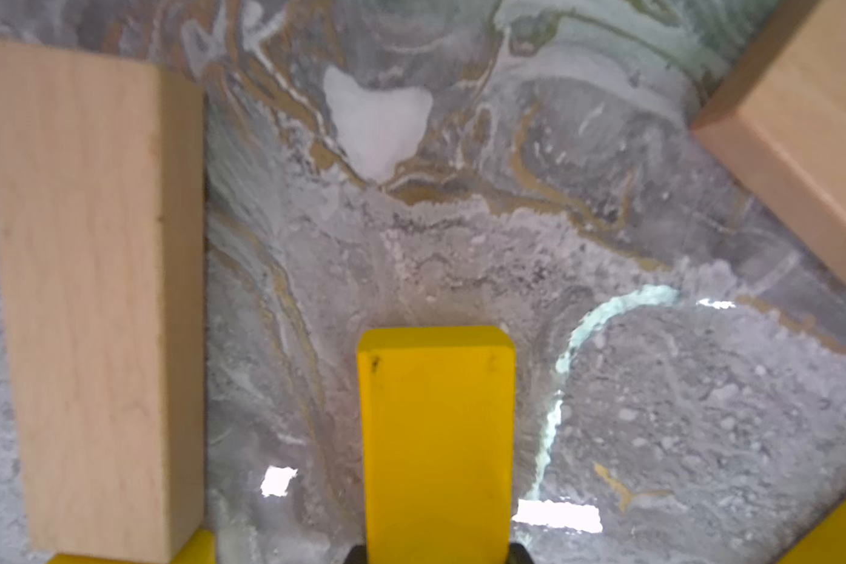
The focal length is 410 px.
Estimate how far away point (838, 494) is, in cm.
10.2
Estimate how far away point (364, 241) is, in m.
0.09
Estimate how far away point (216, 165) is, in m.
0.08
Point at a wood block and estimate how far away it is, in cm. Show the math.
Pixel: (89, 122)
Endpoints: (88, 53), (91, 555)
Size in pixels = √((91 - 88)² + (555 - 53)²) = 502 px
Real size ≈ 8.8 cm
Distance = focal length × real size / size in pixels = 410 × 8.8 / 502 = 7.2 cm
